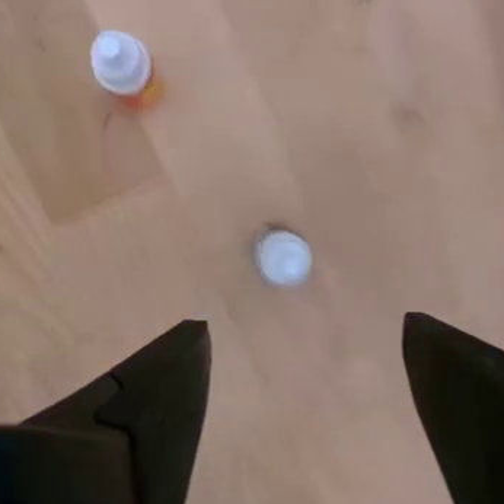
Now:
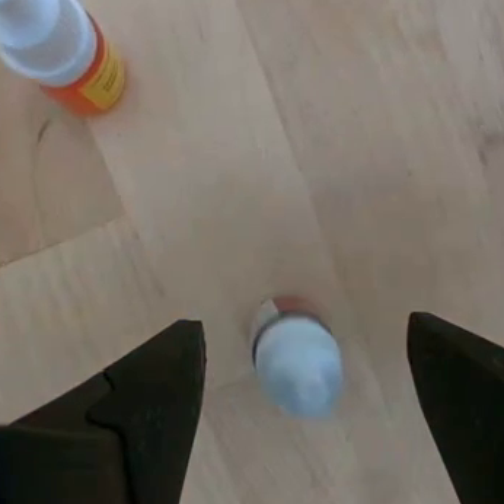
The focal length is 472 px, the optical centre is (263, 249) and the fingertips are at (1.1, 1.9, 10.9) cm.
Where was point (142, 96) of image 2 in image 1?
[172, 96]
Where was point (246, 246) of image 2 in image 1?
[244, 191]
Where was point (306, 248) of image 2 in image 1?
[280, 190]
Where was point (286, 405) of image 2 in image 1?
[275, 278]
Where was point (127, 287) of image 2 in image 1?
[169, 223]
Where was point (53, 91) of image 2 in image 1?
[120, 97]
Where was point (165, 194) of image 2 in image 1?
[191, 160]
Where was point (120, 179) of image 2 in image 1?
[161, 152]
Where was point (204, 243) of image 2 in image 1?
[217, 191]
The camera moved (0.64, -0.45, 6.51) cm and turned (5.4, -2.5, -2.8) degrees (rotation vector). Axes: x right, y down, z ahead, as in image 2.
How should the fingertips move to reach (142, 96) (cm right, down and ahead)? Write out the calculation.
Match in image 1: (172, 96)
Lens distortion: small
Corrected for the turn = (172, 96) rotated by (-5.4, 2.5, 2.8) degrees = (201, 141)
Shift in x = 201 − 142 = 59 px
Pixels from centre = 201 − 263 = -62 px
Depth = (focal length × move right − pixels from centre × move ahead) / shift = (472 × 0.64 − (-62) × 6.51) / 59 = (302.08 − (-403.62)) / 59 = 705.7 / 59 = 12.0 cm
Right of the camera = (x − centre x) × depth / focal length = (142 − 263) × 12.0 / 472 = -3.1 cm
Down from the camera = (y − centre y) × depth / focal length = (96 − 249) × 12.0 / 472 = -3.9 cm
Offset = (right, down, depth) − fingertips = (-3.1, -3.9, 12.0) − (1.1, 1.9, 10.9) = (-4.2, -5.8, 1.1) cm
If I closed now, would that point be between the fingertips? no
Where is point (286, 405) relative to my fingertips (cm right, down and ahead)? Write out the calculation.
Match in image 1: (275, 278)
Lens distortion: small
Corrected for the turn = (275, 278) rotated by (-5.4, 2.5, 2.8) degrees = (293, 324)
Shift in y = 324 − 405 = -81 px
Pixels from centre = 324 − 249 = 75 px
Depth = (focal length × move down − pixels from centre × move ahead) / shift = (472 × (-0.45) − 75 × 6.51) / (-81) = (-212.4 − 488.25) / (-81) = -700.65 / (-81) = 8.7 cm
Right of the camera = (x − centre x) × depth / focal length = (286 − 263) × 8.7 / 472 = 0.4 cm
Down from the camera = (y − centre y) × depth / focal length = (405 − 249) × 8.7 / 472 = 2.9 cm
Offset = (right, down, depth) − fingertips = (0.4, 2.9, 8.7) − (1.1, 1.9, 10.9) = (-0.7, 1.0, -2.2) cm
If I closed now, would that point be between the fingertips? yes
